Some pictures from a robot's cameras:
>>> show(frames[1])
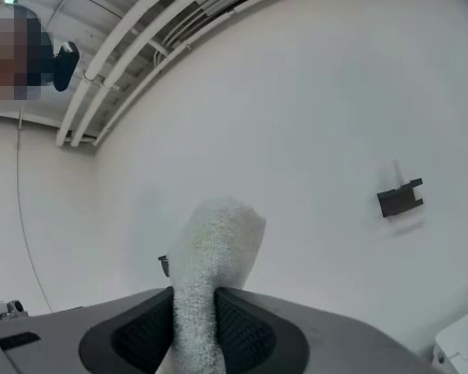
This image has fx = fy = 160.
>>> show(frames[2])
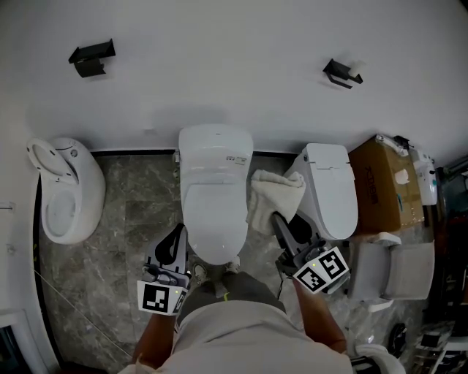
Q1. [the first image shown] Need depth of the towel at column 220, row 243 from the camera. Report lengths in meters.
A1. 0.107 meters

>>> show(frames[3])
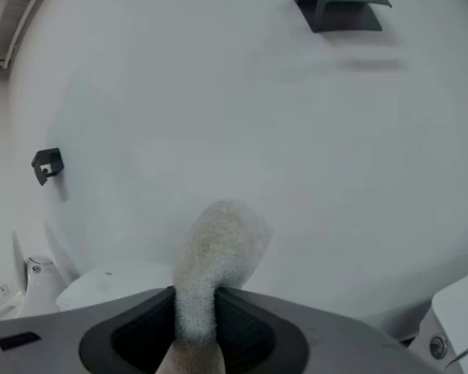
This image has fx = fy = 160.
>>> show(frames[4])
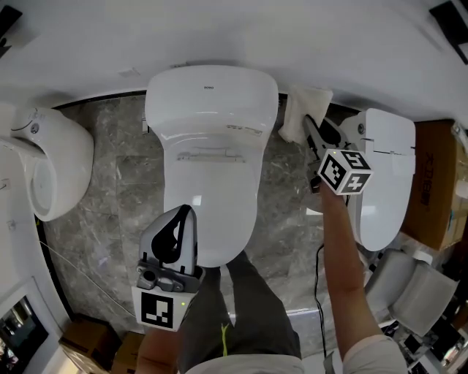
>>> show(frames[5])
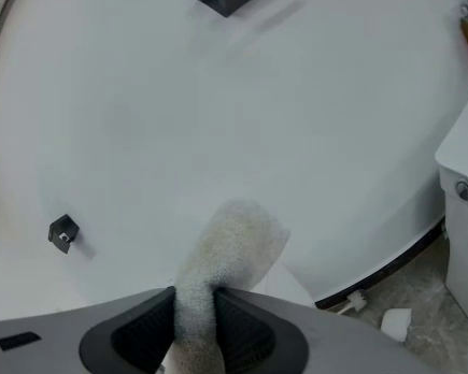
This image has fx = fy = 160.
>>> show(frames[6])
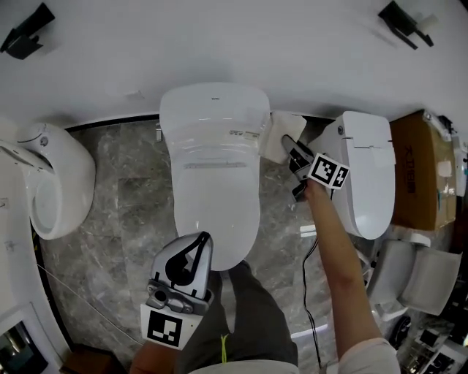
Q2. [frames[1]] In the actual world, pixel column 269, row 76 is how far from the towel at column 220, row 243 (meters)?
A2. 1.083 meters

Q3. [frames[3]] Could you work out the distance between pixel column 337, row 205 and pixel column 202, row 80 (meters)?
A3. 0.414 meters

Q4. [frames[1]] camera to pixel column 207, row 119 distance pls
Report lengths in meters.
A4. 1.027 meters

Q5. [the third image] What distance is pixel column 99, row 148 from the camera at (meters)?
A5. 0.435 meters

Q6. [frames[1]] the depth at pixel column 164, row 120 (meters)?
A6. 1.197 meters

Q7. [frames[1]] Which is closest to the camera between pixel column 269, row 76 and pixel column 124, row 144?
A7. Pixel column 269, row 76

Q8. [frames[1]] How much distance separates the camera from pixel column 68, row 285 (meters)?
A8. 0.851 meters

